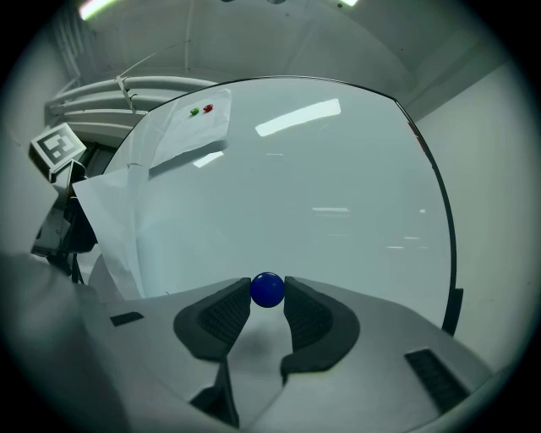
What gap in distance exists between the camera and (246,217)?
0.507ft

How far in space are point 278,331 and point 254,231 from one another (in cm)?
11.5

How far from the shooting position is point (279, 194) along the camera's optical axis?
0.526 ft

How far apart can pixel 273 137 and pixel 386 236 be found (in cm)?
22.7

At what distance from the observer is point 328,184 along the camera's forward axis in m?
0.159

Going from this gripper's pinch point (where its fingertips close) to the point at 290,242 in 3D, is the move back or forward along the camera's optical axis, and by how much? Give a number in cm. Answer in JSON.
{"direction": "forward", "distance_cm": 3.3}

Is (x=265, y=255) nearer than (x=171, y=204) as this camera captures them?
Yes

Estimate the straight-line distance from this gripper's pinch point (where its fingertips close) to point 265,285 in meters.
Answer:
0.015

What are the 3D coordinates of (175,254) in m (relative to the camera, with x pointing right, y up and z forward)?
(-0.132, -0.057, 0.150)

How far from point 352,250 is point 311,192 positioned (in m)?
0.085

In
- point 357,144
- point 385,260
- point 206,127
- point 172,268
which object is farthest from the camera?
point 206,127

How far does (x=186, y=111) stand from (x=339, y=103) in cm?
45.0

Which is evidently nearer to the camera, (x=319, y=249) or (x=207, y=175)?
(x=319, y=249)

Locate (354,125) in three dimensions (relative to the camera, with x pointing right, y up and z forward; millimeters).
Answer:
(168, 177, 197)

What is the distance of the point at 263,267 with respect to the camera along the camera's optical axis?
13.4 centimetres

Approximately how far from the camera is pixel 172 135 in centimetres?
25.0

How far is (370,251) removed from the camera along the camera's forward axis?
0.412 feet

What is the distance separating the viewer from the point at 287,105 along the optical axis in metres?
0.237

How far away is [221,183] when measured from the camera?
179 mm

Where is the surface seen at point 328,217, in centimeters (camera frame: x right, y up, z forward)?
(6.8, -0.4, 14.2)

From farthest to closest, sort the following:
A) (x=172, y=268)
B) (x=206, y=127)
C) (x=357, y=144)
(x=206, y=127), (x=357, y=144), (x=172, y=268)

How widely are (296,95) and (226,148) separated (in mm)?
238

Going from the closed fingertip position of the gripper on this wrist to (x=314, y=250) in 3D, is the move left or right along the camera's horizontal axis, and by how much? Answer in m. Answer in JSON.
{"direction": "right", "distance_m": 0.056}

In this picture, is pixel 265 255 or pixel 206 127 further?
pixel 206 127

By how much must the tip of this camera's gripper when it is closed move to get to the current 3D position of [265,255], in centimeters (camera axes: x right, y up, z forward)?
(0.1, 0.7, 3.2)

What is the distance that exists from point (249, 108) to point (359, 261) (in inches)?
14.10

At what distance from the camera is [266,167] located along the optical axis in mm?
179
